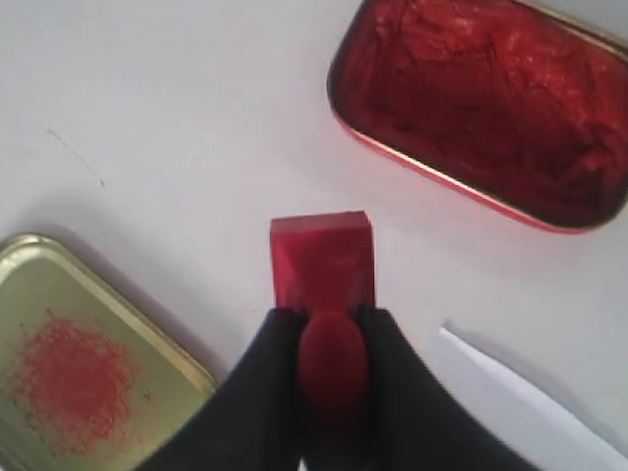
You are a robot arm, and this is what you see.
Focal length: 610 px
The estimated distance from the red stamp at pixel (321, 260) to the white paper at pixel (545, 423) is nineteen centimetres.
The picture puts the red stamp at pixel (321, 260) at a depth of eleven centimetres.
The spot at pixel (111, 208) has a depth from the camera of twenty-nine centimetres.
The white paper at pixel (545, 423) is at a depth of twenty-six centimetres.
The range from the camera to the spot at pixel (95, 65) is thirty centimetres.
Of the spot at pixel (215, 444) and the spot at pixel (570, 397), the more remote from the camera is the spot at pixel (570, 397).
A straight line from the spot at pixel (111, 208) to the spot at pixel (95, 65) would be seven centimetres long.
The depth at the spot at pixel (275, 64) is twenty-nine centimetres.
